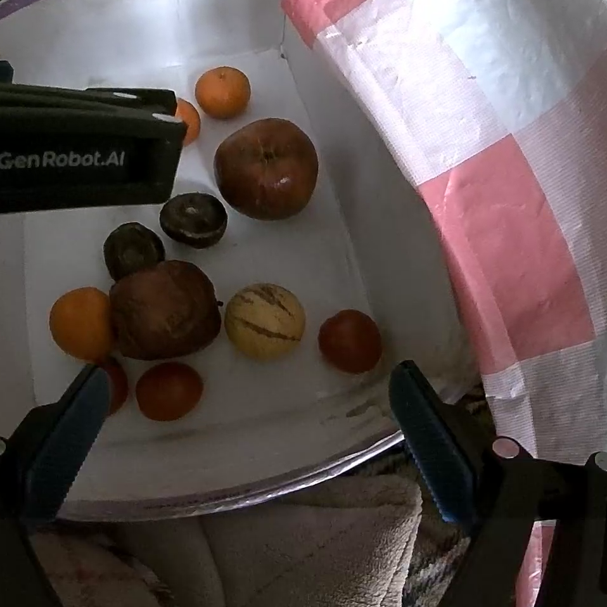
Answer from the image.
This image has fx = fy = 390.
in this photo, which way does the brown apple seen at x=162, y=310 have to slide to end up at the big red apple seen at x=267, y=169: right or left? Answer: right
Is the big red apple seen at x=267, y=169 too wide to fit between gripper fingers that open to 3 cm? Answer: yes
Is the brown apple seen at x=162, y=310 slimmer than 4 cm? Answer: no
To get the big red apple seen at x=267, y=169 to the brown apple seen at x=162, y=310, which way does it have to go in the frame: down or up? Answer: down
